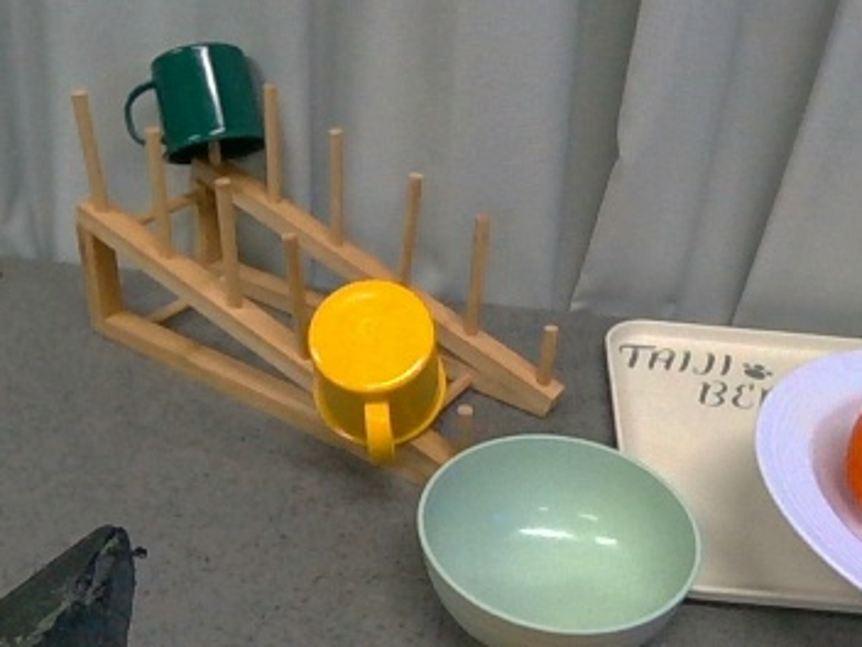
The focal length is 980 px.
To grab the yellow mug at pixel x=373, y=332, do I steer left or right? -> left
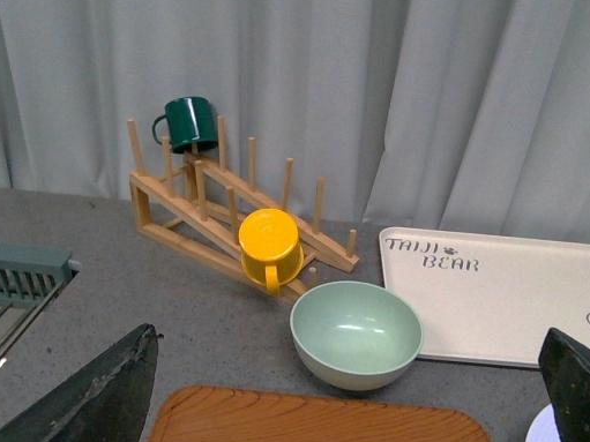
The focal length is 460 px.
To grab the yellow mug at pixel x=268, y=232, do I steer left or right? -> left
